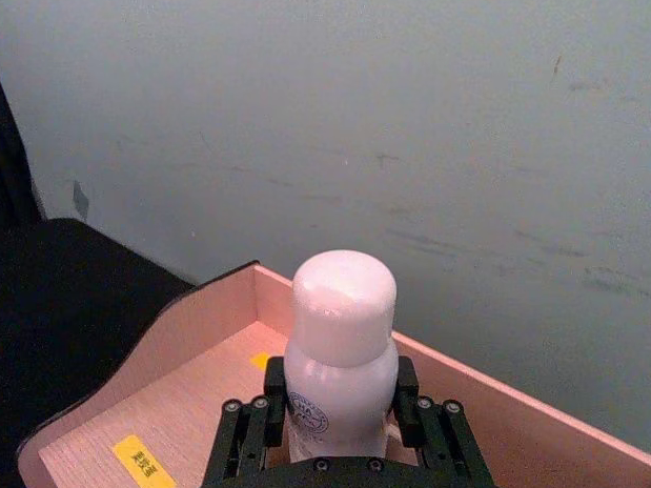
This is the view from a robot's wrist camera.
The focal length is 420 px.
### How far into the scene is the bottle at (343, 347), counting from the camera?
About 12.6 cm

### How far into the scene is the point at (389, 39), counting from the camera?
About 27.7 cm

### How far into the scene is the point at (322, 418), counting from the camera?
About 13.9 cm

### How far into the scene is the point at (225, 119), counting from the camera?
About 40.9 cm

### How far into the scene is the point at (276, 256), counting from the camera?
About 44.0 cm

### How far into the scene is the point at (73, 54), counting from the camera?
About 55.3 cm

